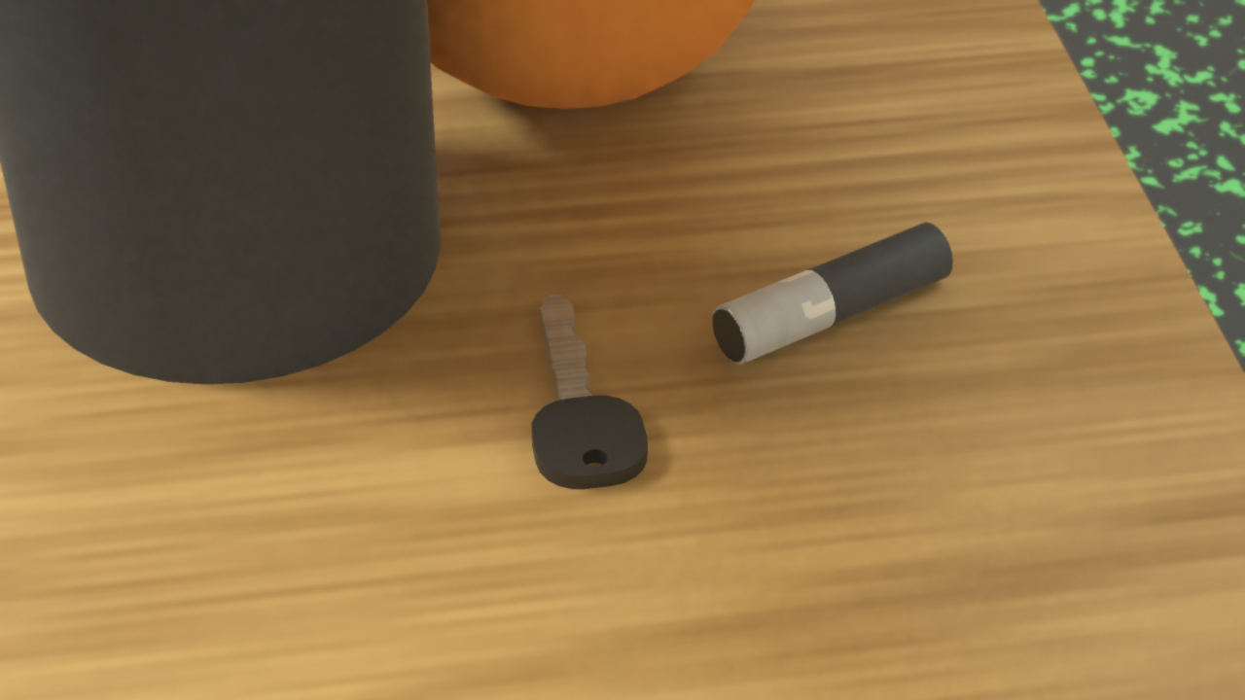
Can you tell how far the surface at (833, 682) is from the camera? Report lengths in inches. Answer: Roughly 12.4 inches from the viewpoint.
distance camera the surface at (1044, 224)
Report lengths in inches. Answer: It's about 15.6 inches away.
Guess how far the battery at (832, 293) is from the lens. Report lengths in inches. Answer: Looks like 14.4 inches.
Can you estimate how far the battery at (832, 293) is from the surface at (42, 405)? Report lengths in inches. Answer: Somewhere around 5.2 inches.
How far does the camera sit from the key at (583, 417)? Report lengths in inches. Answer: It's roughly 13.8 inches from the lens.
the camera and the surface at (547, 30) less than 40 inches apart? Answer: yes
